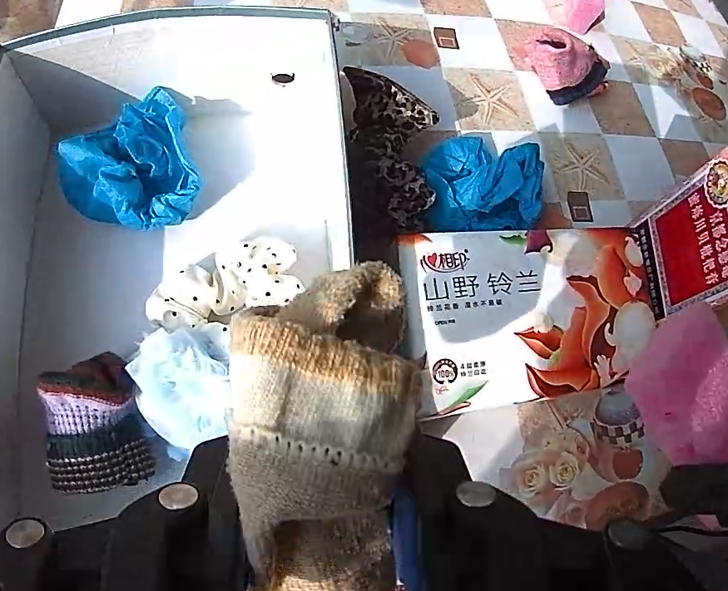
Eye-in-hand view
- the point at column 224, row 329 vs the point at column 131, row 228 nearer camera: The point at column 224, row 329
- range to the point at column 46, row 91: 26.4 cm
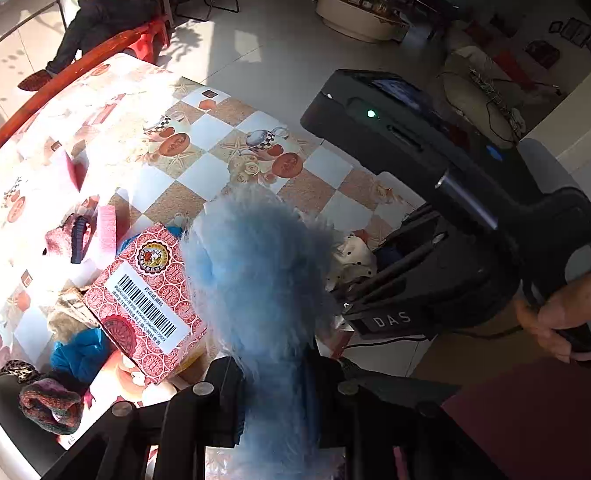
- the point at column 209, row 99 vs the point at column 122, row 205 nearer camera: The point at column 122, row 205
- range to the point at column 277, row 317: 8.4 cm
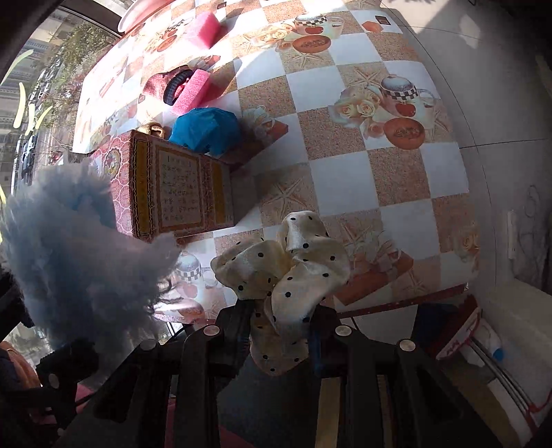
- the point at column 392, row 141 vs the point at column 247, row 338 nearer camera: The point at column 247, row 338
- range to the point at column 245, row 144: 23.2 cm
